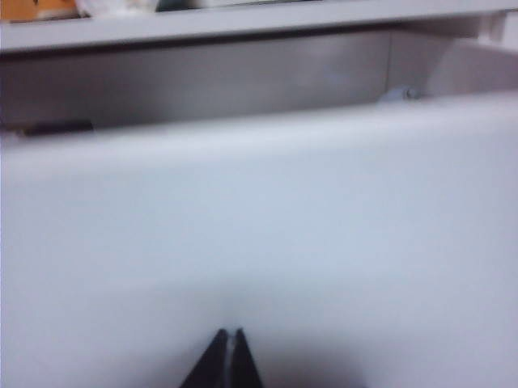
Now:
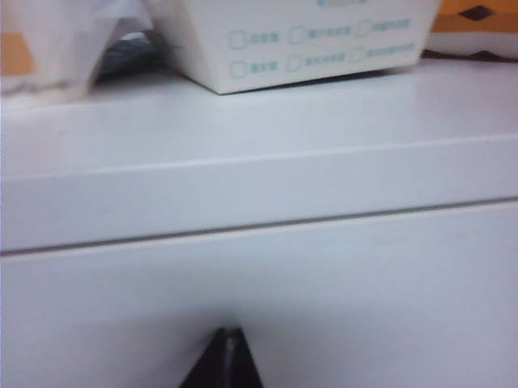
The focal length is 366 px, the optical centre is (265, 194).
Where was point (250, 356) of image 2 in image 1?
on the gripper
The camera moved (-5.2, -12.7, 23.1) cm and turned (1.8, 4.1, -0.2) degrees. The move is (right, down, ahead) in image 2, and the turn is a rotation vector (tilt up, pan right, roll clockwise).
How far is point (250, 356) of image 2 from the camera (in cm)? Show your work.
Match in image 1: it moves with the camera, so can't triangulate
Depth by eye ~ 8.3 cm
